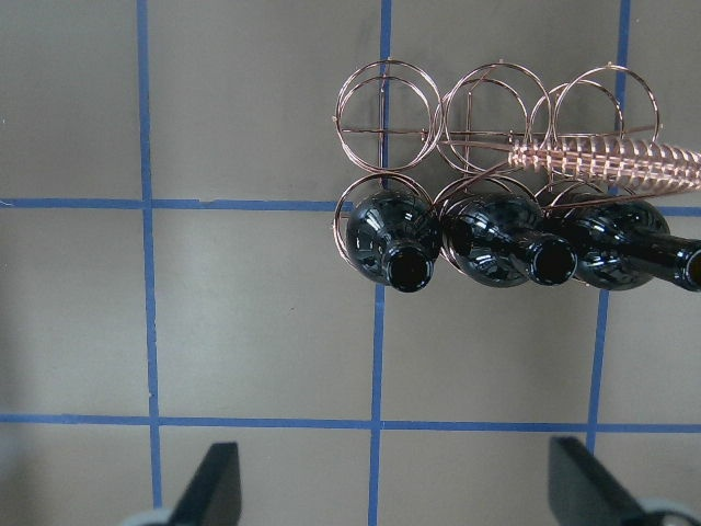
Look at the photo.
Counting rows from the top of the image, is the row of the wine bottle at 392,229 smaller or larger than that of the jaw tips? The row number is smaller for the wine bottle at 392,229.
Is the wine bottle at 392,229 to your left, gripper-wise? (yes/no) No.
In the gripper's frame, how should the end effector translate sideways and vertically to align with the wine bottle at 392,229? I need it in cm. To line the gripper up with the wine bottle at 392,229 in its own frame, it should move 1.5 centimeters to the right and 5.9 centimeters up.
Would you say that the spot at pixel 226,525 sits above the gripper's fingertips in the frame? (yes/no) No.
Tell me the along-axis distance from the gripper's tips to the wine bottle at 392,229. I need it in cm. Ignoring sideways offset, the wine bottle at 392,229 is ahead of the fingertips along the gripper's pointing direction by 19.7 centimeters.
